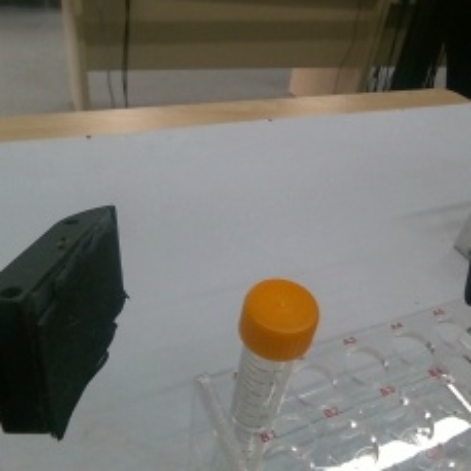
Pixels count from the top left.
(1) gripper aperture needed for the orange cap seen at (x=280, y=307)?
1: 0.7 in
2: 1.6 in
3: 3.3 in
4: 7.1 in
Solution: 1
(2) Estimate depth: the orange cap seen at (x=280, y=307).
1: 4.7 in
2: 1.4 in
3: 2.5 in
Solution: 1
